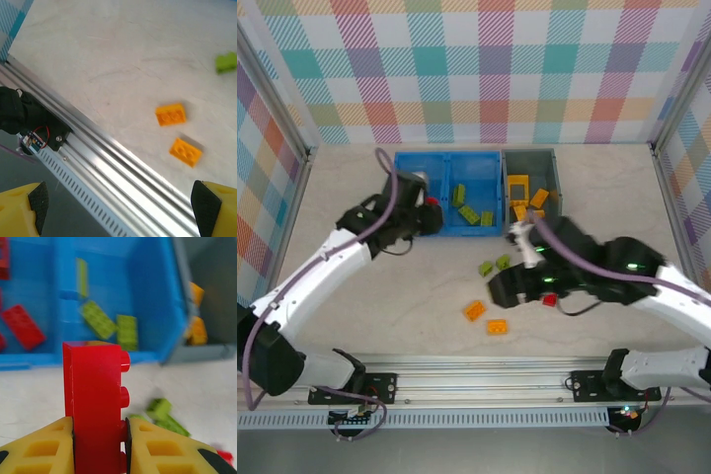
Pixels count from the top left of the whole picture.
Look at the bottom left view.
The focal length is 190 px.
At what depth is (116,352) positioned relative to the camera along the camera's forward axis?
76 mm

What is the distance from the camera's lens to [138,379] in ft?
1.131

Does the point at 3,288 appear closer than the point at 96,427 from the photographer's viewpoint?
No

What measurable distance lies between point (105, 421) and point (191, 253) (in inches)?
18.08

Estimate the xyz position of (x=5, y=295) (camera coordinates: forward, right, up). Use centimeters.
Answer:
(28.1, -17.4, 9.2)

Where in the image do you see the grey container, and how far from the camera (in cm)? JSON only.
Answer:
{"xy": [222, 291], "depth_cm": 38.1}

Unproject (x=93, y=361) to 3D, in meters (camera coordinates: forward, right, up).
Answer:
(0.073, -0.010, -0.002)

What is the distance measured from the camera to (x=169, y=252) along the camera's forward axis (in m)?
0.285

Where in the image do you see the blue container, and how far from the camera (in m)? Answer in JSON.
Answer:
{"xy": [152, 296], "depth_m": 0.316}

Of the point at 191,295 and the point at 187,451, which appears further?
the point at 191,295

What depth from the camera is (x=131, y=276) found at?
37.2 cm

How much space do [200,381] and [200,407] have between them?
0.171 feet

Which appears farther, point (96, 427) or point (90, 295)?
point (90, 295)

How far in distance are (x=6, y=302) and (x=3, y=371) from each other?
0.111 meters

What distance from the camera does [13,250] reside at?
299 mm

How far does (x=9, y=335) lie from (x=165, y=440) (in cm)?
27.3

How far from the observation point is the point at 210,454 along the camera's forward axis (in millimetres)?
61

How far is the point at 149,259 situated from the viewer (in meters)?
0.318

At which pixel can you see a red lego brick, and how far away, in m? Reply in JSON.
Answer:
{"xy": [93, 399], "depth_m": 0.075}

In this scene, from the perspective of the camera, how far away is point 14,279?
0.957 ft
